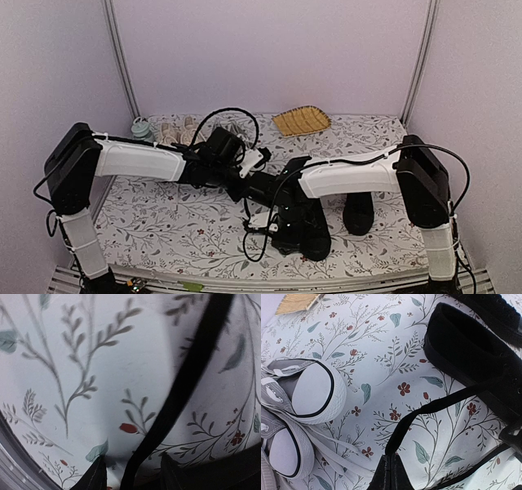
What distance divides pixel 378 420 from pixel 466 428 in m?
0.113

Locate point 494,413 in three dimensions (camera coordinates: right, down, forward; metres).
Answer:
(0.148, 0.034, 0.158)

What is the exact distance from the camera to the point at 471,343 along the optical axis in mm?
128

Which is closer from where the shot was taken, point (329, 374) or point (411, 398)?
point (329, 374)

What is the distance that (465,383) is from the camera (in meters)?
0.165

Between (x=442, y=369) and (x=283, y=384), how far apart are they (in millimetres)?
206

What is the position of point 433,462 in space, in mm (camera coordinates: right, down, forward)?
(52, 89, 150)

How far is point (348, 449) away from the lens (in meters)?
0.161

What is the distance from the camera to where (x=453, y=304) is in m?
0.216

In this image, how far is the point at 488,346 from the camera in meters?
0.123

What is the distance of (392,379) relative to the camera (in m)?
0.182

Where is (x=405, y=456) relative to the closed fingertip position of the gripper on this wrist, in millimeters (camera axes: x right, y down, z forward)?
(18, 29, 61)

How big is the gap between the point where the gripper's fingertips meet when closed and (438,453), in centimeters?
8.7

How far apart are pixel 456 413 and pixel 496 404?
0.057 meters

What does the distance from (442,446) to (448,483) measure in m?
0.053

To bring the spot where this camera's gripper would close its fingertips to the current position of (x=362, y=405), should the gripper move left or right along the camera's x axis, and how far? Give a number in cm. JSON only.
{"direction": "left", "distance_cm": 3.6}

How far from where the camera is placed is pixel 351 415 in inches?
6.83

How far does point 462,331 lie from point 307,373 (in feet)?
0.608

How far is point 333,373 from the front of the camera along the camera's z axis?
0.502 ft

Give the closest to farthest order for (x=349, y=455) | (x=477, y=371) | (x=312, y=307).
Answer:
1. (x=477, y=371)
2. (x=349, y=455)
3. (x=312, y=307)

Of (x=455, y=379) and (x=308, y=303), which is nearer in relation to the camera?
(x=455, y=379)

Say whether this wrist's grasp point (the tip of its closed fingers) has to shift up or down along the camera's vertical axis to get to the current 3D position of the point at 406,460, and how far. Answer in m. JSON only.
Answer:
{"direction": "down", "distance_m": 0.034}

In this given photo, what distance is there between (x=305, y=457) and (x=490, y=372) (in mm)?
237

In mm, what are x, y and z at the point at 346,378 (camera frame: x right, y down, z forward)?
(-62, -16, 188)

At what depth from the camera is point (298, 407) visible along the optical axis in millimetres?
136

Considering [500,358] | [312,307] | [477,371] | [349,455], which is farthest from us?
[312,307]

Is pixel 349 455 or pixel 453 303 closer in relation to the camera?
pixel 349 455
